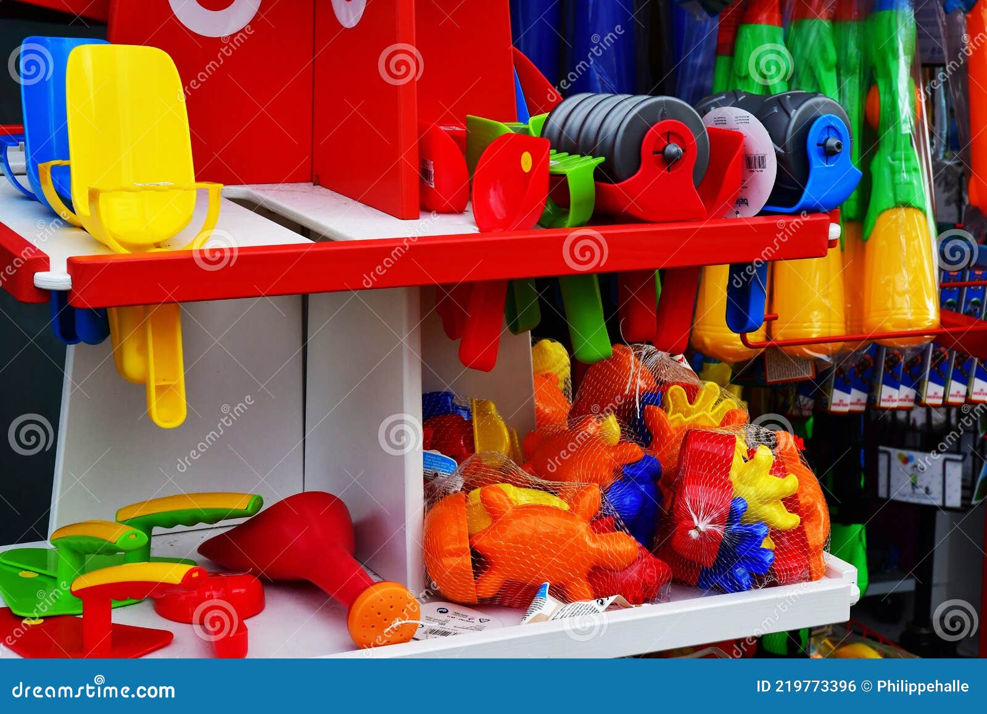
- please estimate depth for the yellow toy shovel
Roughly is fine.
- Approx. 5 ft.
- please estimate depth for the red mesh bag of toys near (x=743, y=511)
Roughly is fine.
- Approx. 6 ft.
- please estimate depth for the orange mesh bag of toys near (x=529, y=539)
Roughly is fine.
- Approx. 5 ft.
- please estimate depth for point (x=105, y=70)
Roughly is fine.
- Approx. 5 ft.
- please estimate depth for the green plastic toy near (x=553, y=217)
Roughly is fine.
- Approx. 6 ft.
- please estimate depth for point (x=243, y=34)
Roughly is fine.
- Approx. 6 ft.
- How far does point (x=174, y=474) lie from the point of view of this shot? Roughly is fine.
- Approx. 6 ft.
